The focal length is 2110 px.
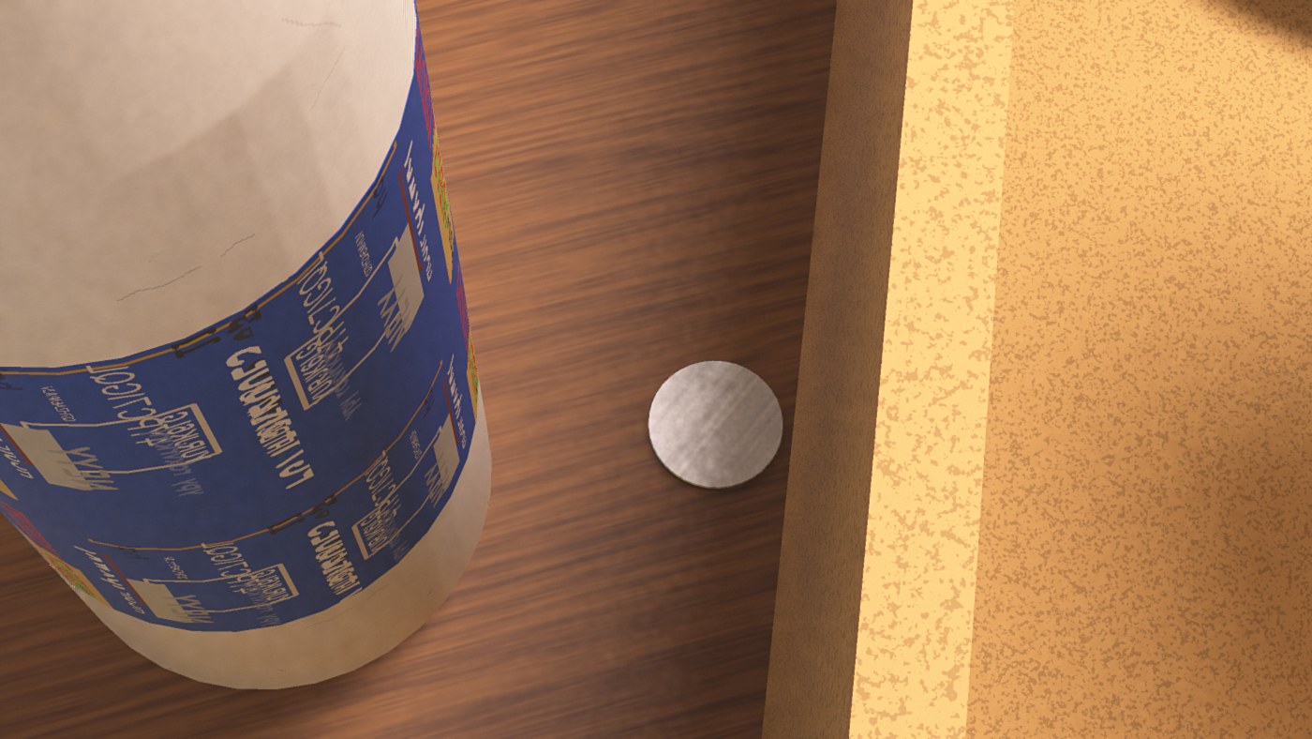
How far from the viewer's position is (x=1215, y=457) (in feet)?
1.21

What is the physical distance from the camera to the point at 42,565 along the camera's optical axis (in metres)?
0.36

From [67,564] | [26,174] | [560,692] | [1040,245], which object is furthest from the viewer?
[1040,245]

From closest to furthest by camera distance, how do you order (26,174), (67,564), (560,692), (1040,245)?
(26,174), (67,564), (560,692), (1040,245)

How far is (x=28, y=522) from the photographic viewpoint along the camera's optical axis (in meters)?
0.28

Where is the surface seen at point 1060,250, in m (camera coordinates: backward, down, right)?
(-0.383, -0.022, 0.073)

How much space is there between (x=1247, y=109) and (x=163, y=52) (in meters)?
0.27

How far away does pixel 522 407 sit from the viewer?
374 mm

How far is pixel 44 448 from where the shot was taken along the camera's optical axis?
0.24 metres

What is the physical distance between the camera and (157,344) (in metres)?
0.21

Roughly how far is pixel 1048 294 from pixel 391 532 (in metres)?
0.14

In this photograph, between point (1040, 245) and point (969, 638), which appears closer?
point (969, 638)

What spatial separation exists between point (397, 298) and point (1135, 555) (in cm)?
16.4

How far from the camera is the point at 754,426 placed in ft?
1.22

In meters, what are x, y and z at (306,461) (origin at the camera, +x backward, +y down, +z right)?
(-0.263, 0.012, -0.043)

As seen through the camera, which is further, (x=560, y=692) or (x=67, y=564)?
(x=560, y=692)

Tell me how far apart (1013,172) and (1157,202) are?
0.03m

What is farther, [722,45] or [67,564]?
[722,45]

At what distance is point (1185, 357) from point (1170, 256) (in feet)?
0.07

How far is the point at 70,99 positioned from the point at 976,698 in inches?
8.63

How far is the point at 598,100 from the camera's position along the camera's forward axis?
396 mm

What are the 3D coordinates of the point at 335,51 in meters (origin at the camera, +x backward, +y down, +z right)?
(-0.196, -0.030, -0.030)

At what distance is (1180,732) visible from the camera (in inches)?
13.85
